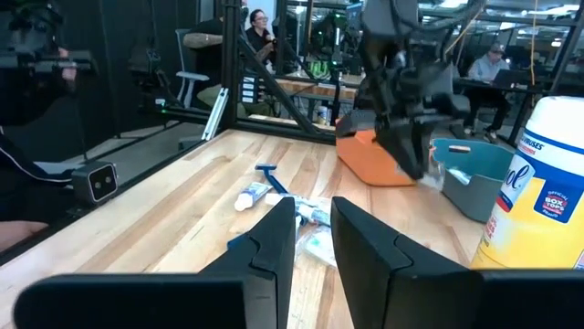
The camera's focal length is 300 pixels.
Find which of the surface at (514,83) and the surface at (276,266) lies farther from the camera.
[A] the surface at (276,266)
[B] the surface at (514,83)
B

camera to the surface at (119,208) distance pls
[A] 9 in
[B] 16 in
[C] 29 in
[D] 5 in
B

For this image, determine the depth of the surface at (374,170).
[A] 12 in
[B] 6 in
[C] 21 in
C

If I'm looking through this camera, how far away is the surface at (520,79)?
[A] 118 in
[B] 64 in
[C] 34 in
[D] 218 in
A

